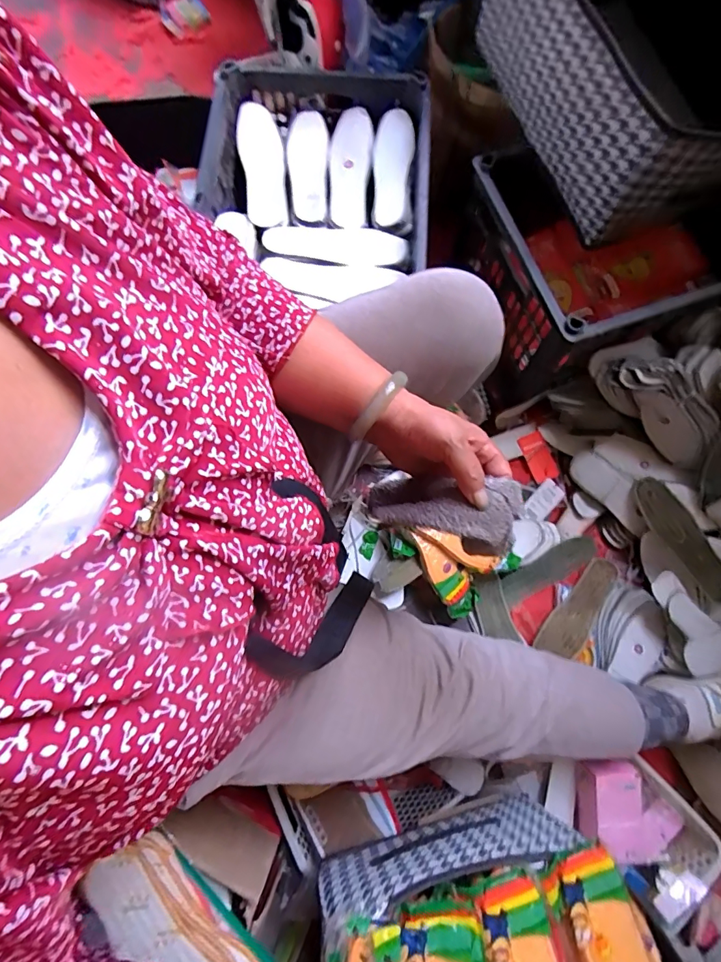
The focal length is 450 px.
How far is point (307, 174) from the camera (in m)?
0.77
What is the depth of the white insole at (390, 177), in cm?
74.7
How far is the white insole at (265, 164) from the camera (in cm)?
78.9
